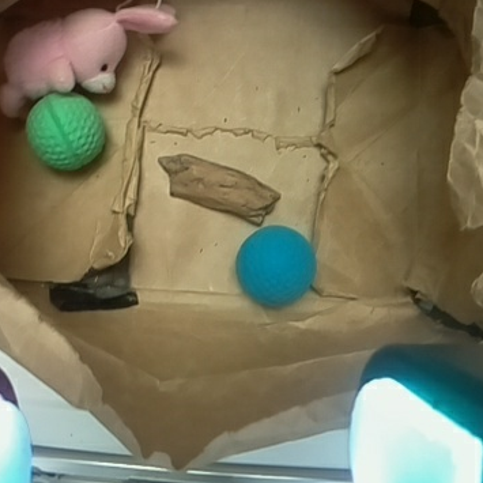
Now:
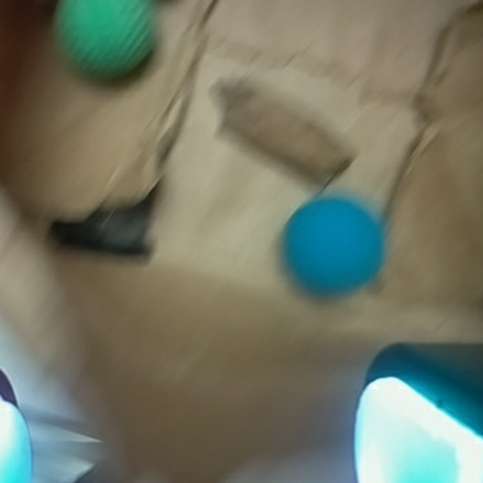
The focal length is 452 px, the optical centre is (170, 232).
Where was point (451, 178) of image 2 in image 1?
[356, 198]
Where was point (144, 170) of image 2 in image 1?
[119, 235]
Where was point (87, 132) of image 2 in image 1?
[66, 213]
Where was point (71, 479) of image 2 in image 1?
out of view
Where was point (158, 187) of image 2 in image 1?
[132, 245]
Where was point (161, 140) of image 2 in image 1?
[126, 210]
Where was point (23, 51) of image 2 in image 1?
[2, 157]
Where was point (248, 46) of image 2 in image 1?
[181, 125]
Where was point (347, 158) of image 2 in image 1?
[274, 196]
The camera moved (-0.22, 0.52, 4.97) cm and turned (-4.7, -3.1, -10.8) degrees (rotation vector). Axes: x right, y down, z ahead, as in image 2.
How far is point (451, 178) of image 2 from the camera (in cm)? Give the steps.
Match in image 1: (356, 198)
Lens distortion: too large to triangulate
Depth by eye ≈ 18.9 cm
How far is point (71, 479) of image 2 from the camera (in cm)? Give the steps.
Match in image 1: out of view, so can't triangulate
Depth by eye ≈ 22.4 cm
